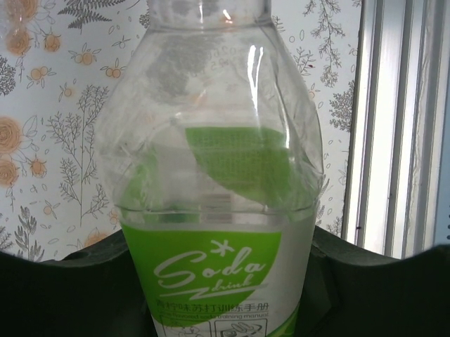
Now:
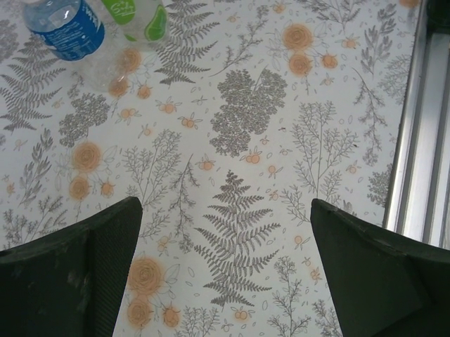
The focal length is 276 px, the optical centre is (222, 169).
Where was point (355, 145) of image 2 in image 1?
[310, 66]
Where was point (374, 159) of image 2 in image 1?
[333, 79]
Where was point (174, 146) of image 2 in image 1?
[103, 103]
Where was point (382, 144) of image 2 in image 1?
[341, 59]
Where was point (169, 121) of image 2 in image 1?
[91, 74]
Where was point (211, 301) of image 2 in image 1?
hidden
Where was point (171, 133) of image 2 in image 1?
[96, 88]
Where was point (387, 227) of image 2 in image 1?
[355, 153]
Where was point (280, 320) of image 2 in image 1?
hidden
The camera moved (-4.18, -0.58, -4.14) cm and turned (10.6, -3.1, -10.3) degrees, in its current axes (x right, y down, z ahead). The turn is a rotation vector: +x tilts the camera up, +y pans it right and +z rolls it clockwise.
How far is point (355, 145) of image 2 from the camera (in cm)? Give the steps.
Same point in image 1: (310, 66)
Lens distortion: small
With the camera's turn undone = (310, 66) rotated by (-10.6, 3.1, 10.3) degrees = (335, 137)
Disparity in x = 335 - 355 = -20 px
Pixels from centre = 335 - 222 = 113 px
Depth = (focal length * move right - pixels from centre * move ahead) / disparity = (276 * (-4.18) - 113 * (-4.14)) / (-20) = (-1153.68 - (-467.82)) / (-20) = -685.86 / (-20) = 34.3 cm
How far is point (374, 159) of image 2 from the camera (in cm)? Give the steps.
Same point in image 1: (333, 79)
Lens distortion: small
With the camera's turn undone = (333, 79) rotated by (-10.6, 3.1, 10.3) degrees = (356, 153)
Disparity in x = 356 - 374 = -18 px
Pixels from centre = 356 - 222 = 134 px
Depth = (focal length * move right - pixels from centre * move ahead) / disparity = (276 * (-4.18) - 134 * (-4.14)) / (-18) = (-1153.68 - (-554.76)) / (-18) = -598.92 / (-18) = 33.3 cm
